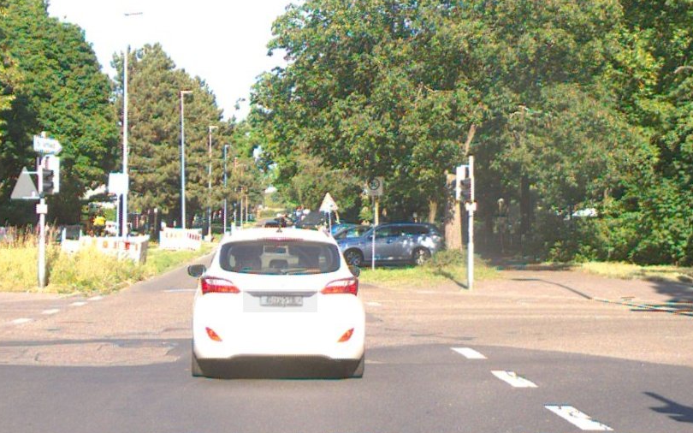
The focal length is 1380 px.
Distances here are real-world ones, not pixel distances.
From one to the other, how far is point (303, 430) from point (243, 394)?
2560 mm

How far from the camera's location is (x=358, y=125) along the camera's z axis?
40895mm

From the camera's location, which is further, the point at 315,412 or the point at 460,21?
the point at 460,21

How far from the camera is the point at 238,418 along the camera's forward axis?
11234mm

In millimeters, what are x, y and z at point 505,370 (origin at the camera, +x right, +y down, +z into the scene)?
(1737, 1604, 15166)

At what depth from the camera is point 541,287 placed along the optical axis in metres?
35.4

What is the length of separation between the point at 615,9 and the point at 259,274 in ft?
106

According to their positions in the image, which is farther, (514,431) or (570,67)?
(570,67)

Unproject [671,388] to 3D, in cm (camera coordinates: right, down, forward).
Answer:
(324, 163, 1381)

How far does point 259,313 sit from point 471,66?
89.8 feet

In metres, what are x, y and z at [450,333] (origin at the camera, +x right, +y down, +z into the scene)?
(1.54, 1.65, 20.46)

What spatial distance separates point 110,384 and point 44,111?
6746 centimetres

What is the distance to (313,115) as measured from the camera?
4395 centimetres

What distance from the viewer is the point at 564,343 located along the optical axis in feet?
60.9

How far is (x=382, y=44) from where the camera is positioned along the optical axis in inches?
1653

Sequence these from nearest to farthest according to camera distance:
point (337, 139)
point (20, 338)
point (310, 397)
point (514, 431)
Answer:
1. point (514, 431)
2. point (310, 397)
3. point (20, 338)
4. point (337, 139)

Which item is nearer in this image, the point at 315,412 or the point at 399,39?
the point at 315,412

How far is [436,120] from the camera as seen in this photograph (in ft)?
127

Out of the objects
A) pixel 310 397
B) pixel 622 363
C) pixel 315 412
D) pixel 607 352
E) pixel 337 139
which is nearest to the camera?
pixel 315 412

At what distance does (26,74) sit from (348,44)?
141 ft

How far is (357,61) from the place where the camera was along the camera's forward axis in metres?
39.9

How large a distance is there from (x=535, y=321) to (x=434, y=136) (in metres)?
20.2

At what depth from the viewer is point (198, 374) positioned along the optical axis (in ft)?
44.9
